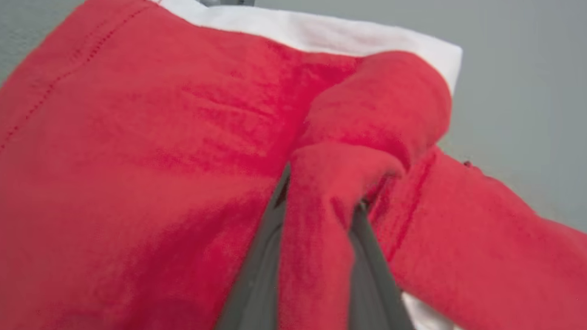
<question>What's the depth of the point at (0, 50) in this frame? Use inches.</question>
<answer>6.3</answer>
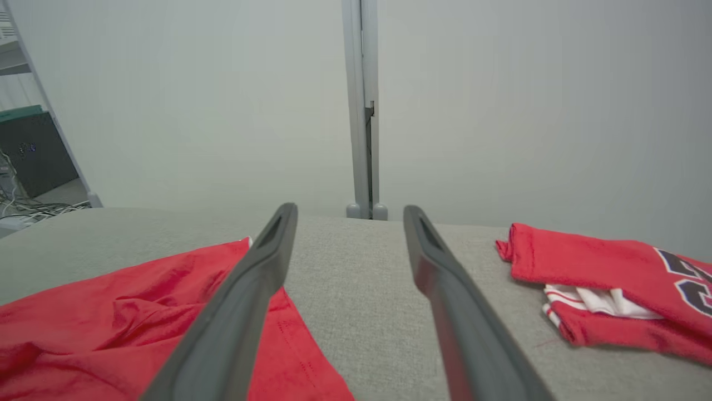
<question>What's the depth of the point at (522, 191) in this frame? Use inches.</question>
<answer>23.7</answer>
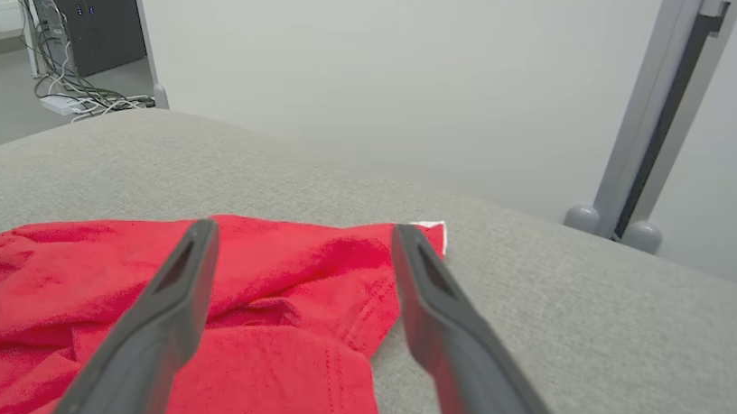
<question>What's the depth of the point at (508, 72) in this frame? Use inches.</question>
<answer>23.3</answer>
